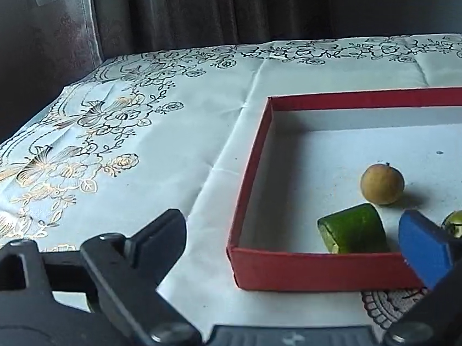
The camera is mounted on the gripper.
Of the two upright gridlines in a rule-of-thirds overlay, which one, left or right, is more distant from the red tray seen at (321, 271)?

left

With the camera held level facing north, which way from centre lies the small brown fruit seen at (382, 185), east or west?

east

